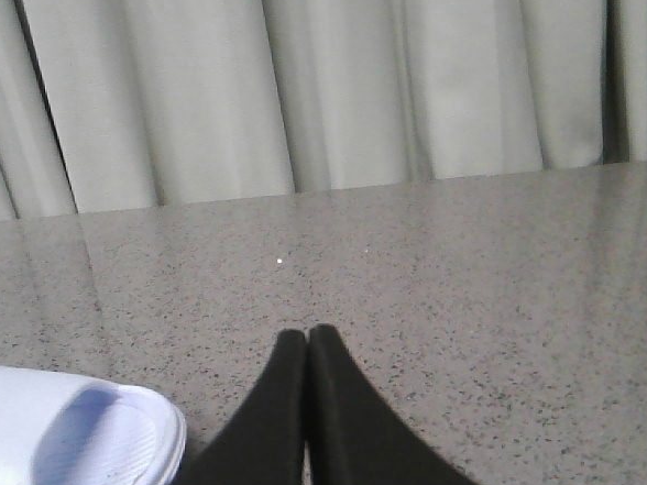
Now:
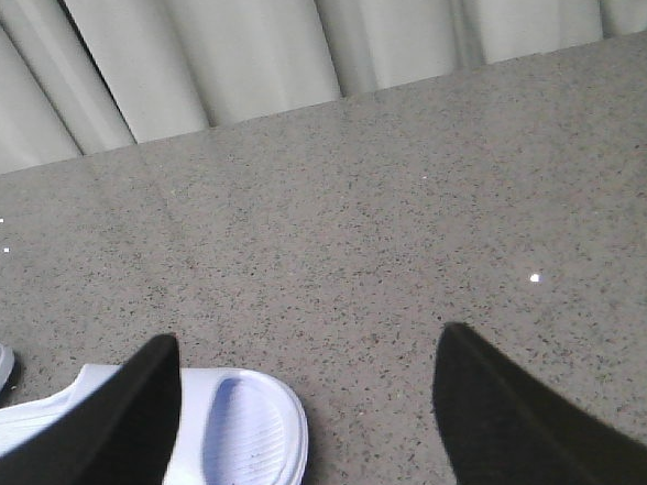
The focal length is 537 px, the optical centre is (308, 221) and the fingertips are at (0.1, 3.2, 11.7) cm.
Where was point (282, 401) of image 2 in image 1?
[161, 413]
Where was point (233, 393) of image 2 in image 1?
[106, 412]
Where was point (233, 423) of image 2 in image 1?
[95, 442]
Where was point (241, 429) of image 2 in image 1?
[105, 449]
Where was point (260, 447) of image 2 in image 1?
[121, 465]
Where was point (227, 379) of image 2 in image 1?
[96, 391]
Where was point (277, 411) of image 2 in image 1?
[152, 425]
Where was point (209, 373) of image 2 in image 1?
[72, 378]
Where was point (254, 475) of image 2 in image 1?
out of view
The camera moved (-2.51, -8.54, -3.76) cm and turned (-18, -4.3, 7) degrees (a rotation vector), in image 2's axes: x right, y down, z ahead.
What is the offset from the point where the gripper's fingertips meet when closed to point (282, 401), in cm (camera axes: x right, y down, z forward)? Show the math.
In image 1: (161, 413)
Lens distortion: small
With the camera's turn undone = (161, 413) rotated by (18, 4.3, -7) degrees = (224, 248)
Shift in y = 248 − 401 = -153 px
Pixels from centre = 248 − 221 = 27 px
Depth = (focal length × move down − pixels from centre × move ahead) ÷ shift = (537 × (-8.54) − 27 × (-3.76)) ÷ (-153) = (-4585.98 − (-101.52)) ÷ (-153) = -4484.46 ÷ (-153) = 29.3 cm
Right of the camera = (x − centre x) × depth ÷ focal length = (282 − 308) × 29.3 ÷ 537 = -1.4 cm
Down from the camera = (y − centre y) × depth ÷ focal length = (401 − 221) × 29.3 ÷ 537 = 9.8 cm
From the fingertips = (right, down, depth) − fingertips = (-1.4, 9.8, 29.3) − (0.1, 3.2, 11.7) = (-1.5, 6.6, 17.6) cm
Between the fingers? no
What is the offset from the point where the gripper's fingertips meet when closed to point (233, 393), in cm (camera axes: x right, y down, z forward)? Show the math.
In image 1: (106, 412)
Lens distortion: small
With the camera's turn undone = (106, 412) rotated by (18, 4.3, -7) degrees = (175, 252)
Shift in y = 252 − 393 = -141 px
Pixels from centre = 252 − 221 = 31 px
Depth = (focal length × move down − pixels from centre × move ahead) ÷ shift = (537 × (-8.54) − 31 × (-3.76)) ÷ (-141) = (-4585.98 − (-116.56)) ÷ (-141) = -4469.42 ÷ (-141) = 31.7 cm
Right of the camera = (x − centre x) × depth ÷ focal length = (233 − 308) × 31.7 ÷ 537 = -4.4 cm
Down from the camera = (y − centre y) × depth ÷ focal length = (393 − 221) × 31.7 ÷ 537 = 10.2 cm
From the fingertips = (right, down, depth) − fingertips = (-4.4, 10.2, 31.7) − (0.1, 3.2, 11.7) = (-4.5, 7.0, 20.0) cm
Between the fingers? no
